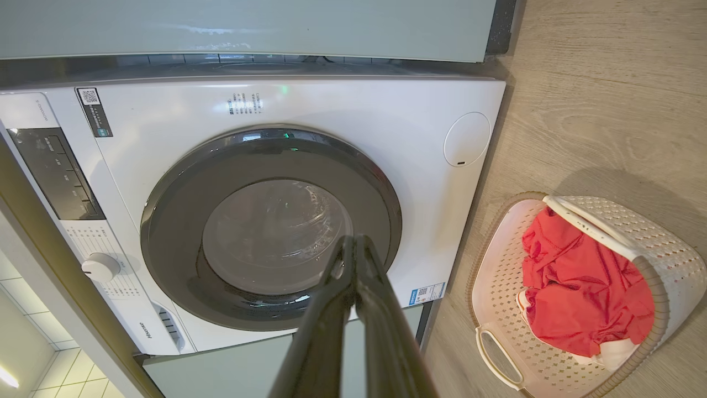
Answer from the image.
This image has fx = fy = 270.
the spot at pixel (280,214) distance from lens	55 cm
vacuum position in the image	no vacuum visible
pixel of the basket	(497,276)
